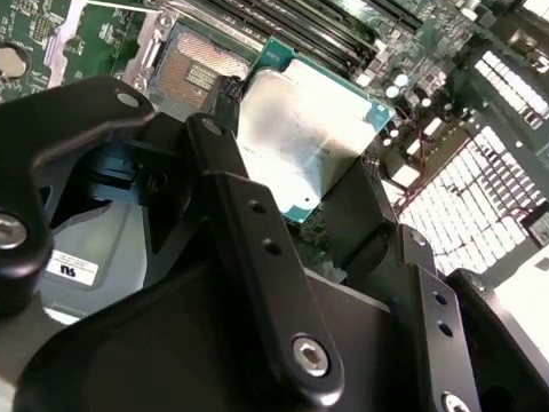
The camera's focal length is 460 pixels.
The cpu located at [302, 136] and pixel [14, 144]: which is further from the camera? The cpu located at [302, 136].
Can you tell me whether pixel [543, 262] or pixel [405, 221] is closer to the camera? Pixel [543, 262].
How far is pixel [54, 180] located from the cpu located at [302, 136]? ~0.085 m.
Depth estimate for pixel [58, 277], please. ~0.245 m.
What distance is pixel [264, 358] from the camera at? ~0.064 m.
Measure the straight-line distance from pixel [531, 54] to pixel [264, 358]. ~0.245 m.
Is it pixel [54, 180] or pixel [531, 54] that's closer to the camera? Pixel [54, 180].
